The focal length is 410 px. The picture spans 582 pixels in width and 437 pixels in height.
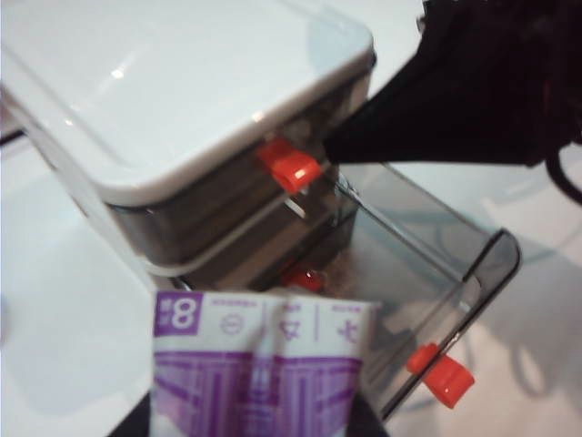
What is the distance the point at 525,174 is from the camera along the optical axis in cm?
33.5

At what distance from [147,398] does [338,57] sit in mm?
141

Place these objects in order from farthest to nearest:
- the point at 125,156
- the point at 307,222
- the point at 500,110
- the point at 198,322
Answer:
1. the point at 307,222
2. the point at 500,110
3. the point at 125,156
4. the point at 198,322

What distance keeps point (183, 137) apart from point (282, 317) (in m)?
0.081

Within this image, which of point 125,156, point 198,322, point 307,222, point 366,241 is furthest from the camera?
point 366,241

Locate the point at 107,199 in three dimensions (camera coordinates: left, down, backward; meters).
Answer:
(0.062, -0.006, -0.135)

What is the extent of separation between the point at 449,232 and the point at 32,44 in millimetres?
271

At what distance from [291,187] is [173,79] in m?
0.061

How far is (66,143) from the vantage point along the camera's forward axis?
13.9cm

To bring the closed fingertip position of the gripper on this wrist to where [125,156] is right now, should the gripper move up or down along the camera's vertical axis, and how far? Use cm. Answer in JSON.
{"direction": "up", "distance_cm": 5.9}

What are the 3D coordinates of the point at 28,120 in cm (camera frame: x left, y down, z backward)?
(10.7, -3.9, -16.4)

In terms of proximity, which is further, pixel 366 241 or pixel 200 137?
pixel 366 241

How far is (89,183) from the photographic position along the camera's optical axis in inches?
5.33

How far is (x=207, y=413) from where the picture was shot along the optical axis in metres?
0.081

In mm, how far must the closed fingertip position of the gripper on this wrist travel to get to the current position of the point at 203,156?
79

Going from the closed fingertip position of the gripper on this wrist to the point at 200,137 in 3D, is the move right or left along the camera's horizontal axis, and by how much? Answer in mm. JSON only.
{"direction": "left", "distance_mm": 25}

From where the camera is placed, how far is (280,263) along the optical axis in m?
0.255

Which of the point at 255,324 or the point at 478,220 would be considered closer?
the point at 255,324

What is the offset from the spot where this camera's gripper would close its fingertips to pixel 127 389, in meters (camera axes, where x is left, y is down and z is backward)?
(0.090, 0.060, -0.146)

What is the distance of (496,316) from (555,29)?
0.184 m

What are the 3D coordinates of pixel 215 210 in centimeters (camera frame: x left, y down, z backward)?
(3.5, -0.4, -17.4)

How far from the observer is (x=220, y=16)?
184 millimetres

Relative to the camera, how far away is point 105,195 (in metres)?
0.134

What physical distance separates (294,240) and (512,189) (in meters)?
0.190

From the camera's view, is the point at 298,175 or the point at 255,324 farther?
the point at 298,175

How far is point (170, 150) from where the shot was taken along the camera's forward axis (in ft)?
0.453

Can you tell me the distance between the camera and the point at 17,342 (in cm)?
25.7
